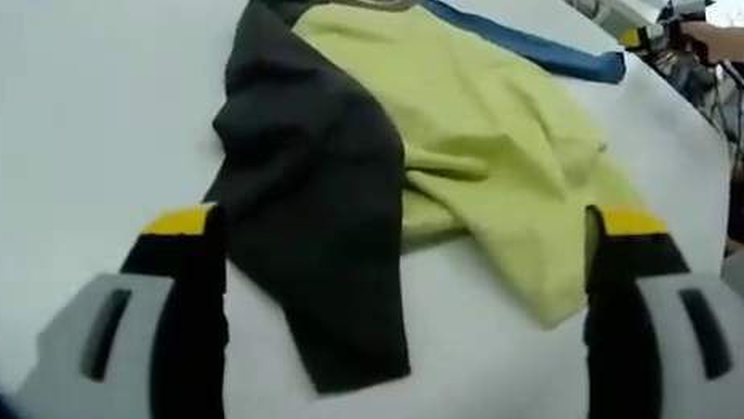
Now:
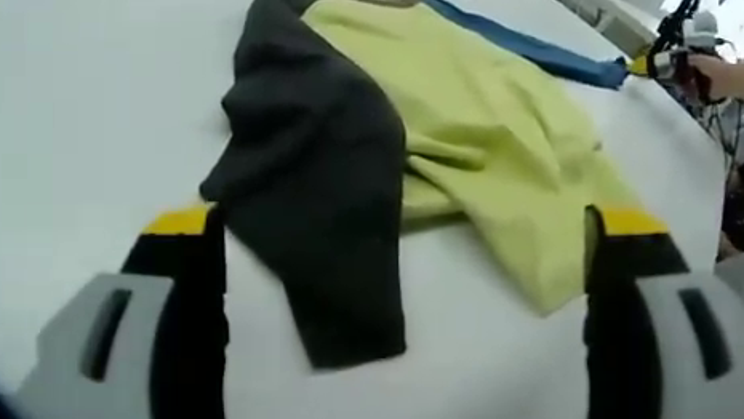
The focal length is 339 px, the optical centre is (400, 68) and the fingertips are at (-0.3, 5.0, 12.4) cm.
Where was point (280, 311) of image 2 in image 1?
[282, 337]
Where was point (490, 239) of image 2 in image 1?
[494, 254]
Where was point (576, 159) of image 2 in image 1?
[581, 164]
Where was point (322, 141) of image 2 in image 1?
[318, 160]
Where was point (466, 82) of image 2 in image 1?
[464, 87]
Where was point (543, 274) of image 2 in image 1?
[548, 286]
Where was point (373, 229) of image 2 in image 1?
[373, 250]
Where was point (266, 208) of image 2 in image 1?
[263, 232]
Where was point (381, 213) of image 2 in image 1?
[381, 233]
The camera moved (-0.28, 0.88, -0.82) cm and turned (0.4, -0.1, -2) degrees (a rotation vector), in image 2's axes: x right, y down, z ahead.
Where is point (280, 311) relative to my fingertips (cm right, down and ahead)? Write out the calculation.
Match in image 1: (282, 337)
Lens distortion: too large to triangulate
Estimated depth ≈ 11.6 cm
Right of the camera ≈ -5.4 cm
Down from the camera ≈ 10.9 cm
From the fingertips = (right, down, depth) - fingertips = (-5.4, 10.9, 11.6) - (-0.3, 5.0, 12.4) = (-5.1, 5.9, -0.8) cm
Between the fingers? no
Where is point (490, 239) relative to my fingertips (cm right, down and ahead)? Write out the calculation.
Match in image 1: (494, 254)
Lens distortion: too large to triangulate
Estimated depth ≈ 17.3 cm
Right of the camera ≈ 5.2 cm
Down from the camera ≈ 9.8 cm
From the fingertips = (right, down, depth) - fingertips = (5.2, 9.8, 17.3) - (-0.3, 5.0, 12.4) = (5.5, 4.8, 4.9) cm
Between the fingers? no
